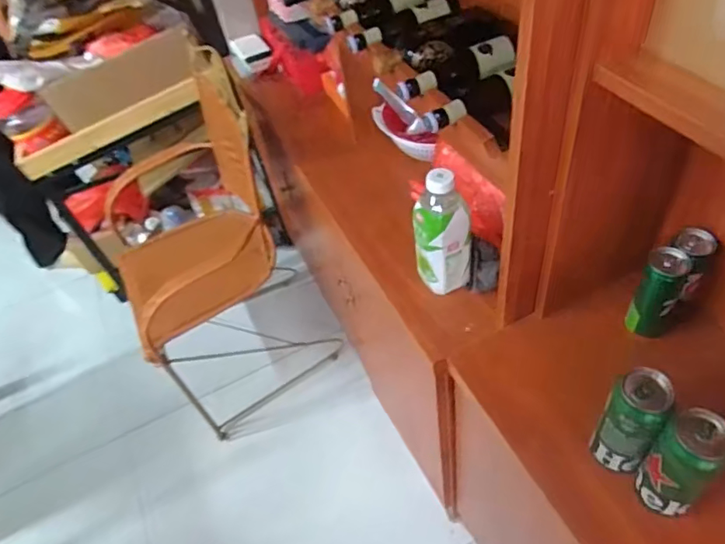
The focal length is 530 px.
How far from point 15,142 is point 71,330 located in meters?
0.736

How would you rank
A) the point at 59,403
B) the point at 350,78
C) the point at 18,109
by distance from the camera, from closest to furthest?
the point at 350,78, the point at 18,109, the point at 59,403

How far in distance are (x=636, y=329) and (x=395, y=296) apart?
37.6 cm

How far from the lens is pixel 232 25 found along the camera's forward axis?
4.957ft

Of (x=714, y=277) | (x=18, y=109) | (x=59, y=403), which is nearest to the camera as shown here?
(x=714, y=277)

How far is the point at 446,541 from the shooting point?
4.310 ft

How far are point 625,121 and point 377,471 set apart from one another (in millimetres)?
1221

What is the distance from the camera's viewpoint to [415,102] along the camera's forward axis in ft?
2.463

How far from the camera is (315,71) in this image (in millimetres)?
1334

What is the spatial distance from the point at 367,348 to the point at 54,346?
1186 mm

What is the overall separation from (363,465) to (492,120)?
1.154 m

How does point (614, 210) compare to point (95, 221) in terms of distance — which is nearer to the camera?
point (614, 210)

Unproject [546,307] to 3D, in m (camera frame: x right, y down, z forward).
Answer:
(0.291, 0.056, 0.804)

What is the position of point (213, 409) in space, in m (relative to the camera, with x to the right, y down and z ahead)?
(-0.444, 0.416, 1.630)

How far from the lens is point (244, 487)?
153.0 centimetres

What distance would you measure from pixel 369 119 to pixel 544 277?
0.550m

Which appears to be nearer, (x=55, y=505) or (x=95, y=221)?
(x=55, y=505)

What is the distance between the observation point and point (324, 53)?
126.6cm

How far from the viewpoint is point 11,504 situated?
5.126 feet

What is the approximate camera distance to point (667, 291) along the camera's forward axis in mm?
684

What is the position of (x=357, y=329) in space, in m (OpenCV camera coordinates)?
(-0.012, 0.163, 1.505)

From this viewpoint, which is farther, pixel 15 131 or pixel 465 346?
pixel 15 131

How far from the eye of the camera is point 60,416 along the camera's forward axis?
1.697m
